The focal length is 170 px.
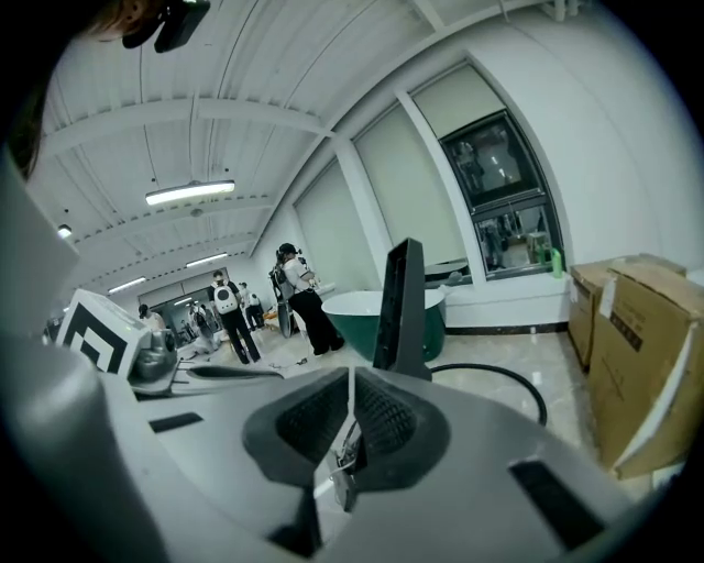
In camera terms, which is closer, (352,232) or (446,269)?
(446,269)

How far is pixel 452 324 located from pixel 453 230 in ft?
2.93

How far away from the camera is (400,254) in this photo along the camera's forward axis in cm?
16.8

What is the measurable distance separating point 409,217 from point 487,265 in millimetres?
906

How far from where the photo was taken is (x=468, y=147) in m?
1.06

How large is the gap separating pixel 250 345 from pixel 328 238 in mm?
2134

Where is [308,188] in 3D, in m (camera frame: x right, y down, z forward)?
(-0.758, -1.618, 2.537)

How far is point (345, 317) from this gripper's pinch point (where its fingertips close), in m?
1.33

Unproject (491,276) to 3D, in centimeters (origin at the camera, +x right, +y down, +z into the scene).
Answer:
(127.4, -6.9, 127.8)

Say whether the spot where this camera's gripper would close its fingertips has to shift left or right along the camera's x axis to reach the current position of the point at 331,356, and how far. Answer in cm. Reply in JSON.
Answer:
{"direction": "left", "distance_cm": 25.0}

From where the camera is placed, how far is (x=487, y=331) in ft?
3.96

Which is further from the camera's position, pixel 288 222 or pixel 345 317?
pixel 288 222

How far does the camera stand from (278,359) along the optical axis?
2.21 meters

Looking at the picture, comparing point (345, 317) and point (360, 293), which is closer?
point (345, 317)

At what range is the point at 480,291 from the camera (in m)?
1.21

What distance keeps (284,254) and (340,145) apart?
5.025 feet

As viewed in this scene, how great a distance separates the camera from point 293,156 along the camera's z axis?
204.3 centimetres

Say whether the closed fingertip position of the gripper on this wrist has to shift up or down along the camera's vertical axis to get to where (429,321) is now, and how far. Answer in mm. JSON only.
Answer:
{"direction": "down", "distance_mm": 229}

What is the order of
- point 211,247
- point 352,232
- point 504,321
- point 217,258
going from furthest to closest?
1. point 217,258
2. point 211,247
3. point 352,232
4. point 504,321

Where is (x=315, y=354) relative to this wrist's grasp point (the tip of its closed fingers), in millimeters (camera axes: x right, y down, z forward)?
(-478, 845, 1882)

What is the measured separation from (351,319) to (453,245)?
1160mm

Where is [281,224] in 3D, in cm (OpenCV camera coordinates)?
(-153.2, -125.6, 325.0)

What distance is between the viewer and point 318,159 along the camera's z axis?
2026 millimetres

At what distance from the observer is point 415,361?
0.396 feet

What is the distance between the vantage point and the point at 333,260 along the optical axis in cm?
257.6

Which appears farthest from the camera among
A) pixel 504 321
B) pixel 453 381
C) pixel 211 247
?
pixel 211 247

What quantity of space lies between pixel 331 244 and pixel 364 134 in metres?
1.58
